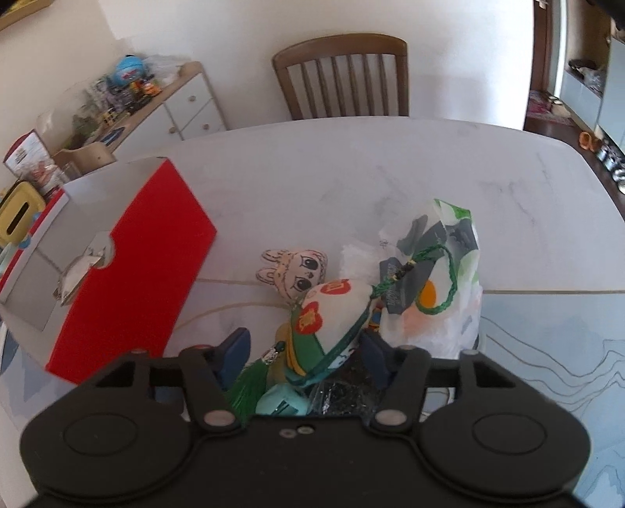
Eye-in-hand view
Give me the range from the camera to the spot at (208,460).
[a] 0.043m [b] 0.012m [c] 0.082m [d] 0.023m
a
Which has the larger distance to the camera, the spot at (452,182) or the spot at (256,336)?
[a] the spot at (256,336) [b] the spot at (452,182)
b
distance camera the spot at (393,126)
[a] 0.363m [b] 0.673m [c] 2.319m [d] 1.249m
a
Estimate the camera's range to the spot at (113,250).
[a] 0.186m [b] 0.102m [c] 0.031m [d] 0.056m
a
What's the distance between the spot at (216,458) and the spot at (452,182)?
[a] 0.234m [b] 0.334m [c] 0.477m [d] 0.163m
b
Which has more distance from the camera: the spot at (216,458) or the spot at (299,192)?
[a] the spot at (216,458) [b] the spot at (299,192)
b
